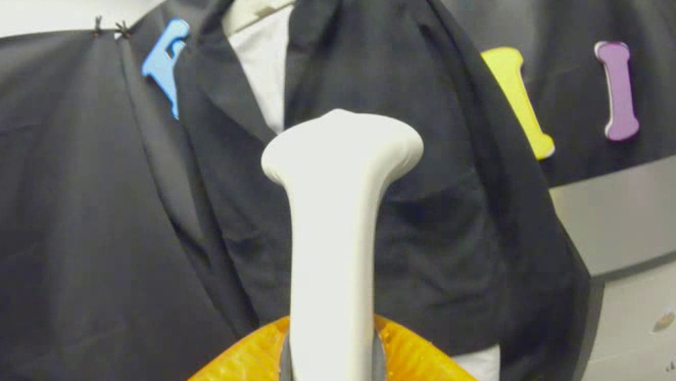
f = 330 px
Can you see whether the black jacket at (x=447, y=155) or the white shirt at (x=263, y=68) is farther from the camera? The white shirt
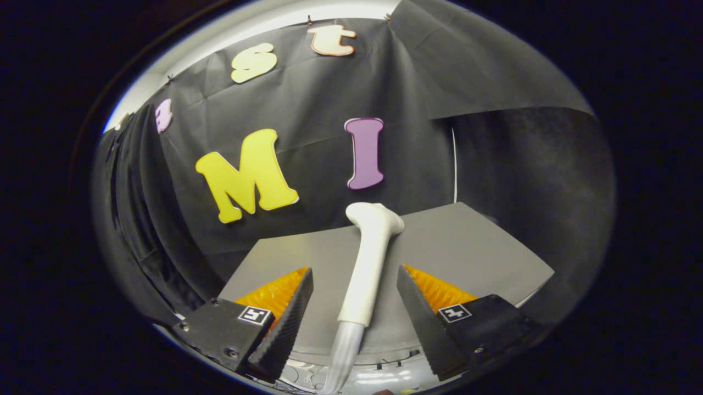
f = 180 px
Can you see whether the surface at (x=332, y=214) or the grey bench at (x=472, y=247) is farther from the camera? The surface at (x=332, y=214)
